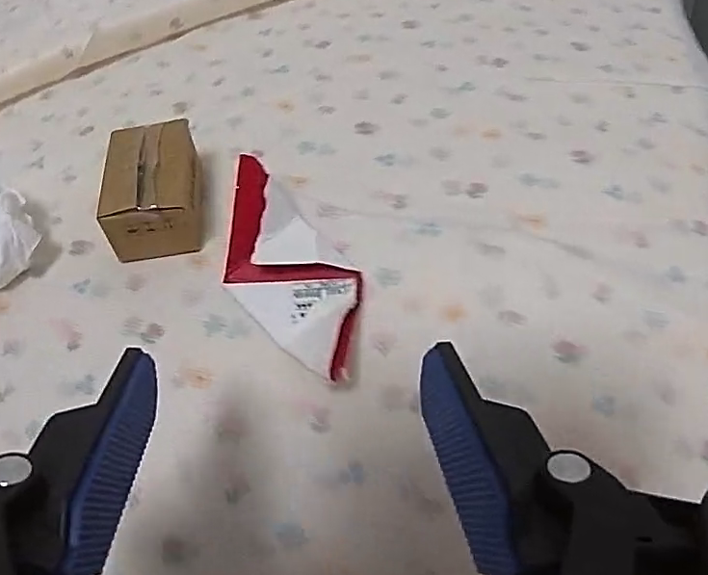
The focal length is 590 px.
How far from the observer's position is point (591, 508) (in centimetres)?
7.3

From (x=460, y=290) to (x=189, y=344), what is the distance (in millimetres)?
89

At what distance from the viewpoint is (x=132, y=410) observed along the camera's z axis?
10.1 centimetres

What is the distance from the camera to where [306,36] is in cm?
28.8

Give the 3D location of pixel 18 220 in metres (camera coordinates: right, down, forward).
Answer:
(-0.124, -0.022, 0.193)

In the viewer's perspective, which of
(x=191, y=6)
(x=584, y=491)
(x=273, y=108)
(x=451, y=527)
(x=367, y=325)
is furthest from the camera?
(x=191, y=6)

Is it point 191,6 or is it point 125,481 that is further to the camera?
point 191,6

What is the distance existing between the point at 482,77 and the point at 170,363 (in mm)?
183

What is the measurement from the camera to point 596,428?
15.8 centimetres

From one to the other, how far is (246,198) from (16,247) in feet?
0.293

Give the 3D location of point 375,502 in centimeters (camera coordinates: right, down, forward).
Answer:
(0.7, 5.8, 15.2)

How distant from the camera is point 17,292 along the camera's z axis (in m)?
0.201

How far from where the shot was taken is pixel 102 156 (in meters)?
0.243

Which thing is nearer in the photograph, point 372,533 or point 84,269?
point 372,533

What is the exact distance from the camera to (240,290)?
0.194 meters

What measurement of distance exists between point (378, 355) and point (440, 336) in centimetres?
2.0

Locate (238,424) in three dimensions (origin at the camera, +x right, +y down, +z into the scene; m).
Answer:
(-0.033, 0.040, 0.168)

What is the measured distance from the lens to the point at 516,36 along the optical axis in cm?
27.5

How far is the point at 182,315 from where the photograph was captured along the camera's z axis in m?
0.191

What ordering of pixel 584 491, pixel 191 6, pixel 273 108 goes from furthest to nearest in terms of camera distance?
pixel 191 6, pixel 273 108, pixel 584 491

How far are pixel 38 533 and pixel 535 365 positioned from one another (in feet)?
0.466

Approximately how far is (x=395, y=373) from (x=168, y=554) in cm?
8.3

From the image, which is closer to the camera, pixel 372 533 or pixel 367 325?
pixel 372 533
